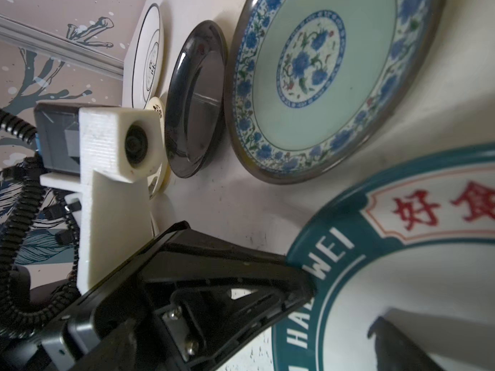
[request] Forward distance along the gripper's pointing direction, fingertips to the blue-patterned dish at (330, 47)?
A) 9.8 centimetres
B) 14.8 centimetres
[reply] A)
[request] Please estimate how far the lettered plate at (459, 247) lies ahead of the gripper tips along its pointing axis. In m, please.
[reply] 0.007 metres
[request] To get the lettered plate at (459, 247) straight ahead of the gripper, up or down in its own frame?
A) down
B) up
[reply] B)
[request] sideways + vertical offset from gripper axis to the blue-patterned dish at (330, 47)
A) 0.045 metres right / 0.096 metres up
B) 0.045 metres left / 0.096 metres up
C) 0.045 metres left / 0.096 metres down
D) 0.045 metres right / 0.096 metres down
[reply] A)
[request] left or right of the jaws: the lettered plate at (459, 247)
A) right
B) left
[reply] A)
